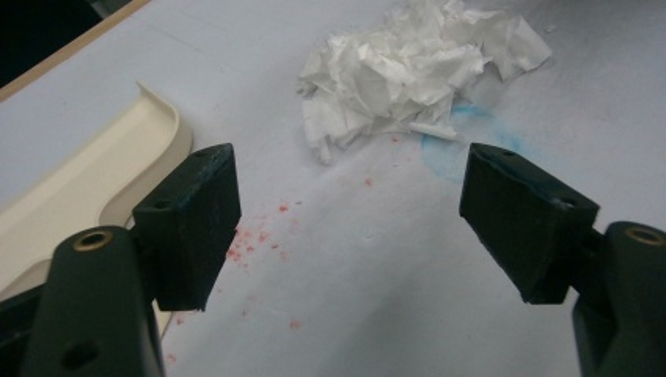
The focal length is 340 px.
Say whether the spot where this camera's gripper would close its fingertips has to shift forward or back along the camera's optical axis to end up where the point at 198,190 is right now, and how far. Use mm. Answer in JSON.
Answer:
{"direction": "back", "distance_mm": 24}

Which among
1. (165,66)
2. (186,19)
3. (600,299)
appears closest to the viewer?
(600,299)

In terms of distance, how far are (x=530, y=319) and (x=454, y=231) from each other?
42 millimetres

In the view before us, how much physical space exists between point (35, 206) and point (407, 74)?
0.252 m

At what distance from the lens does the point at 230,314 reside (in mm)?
151

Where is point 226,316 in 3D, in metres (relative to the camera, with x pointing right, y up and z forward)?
(-0.047, -0.057, 0.151)

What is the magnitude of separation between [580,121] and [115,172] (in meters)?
0.269

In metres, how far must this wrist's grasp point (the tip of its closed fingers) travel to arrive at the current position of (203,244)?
0.047

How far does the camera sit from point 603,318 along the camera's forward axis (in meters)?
0.062

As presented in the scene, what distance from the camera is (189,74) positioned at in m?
0.271

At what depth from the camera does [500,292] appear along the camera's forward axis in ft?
0.424

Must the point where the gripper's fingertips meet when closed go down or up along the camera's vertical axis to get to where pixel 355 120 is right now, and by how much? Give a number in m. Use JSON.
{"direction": "up", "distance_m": 0.032}

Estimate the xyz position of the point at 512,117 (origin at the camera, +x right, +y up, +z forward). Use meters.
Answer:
(0.090, 0.036, 0.171)

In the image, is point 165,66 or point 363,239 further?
point 165,66

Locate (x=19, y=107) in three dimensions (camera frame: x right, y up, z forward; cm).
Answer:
(-29.0, 7.5, 31.4)

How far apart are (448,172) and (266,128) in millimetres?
113

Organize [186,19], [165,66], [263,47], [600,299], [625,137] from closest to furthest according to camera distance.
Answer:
[600,299]
[625,137]
[263,47]
[165,66]
[186,19]

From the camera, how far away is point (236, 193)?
112 millimetres

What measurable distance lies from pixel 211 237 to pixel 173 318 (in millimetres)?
92

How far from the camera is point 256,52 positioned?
263 mm

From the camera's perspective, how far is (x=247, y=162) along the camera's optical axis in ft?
0.657

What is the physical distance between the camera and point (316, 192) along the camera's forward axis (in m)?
0.176

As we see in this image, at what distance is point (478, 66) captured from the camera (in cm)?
17.1

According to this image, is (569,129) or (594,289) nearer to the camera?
(594,289)

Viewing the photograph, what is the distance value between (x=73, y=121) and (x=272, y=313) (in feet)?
0.824

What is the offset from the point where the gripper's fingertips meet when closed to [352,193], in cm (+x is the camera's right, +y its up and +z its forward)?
(0.5, -0.7, 6.2)

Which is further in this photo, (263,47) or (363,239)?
(263,47)
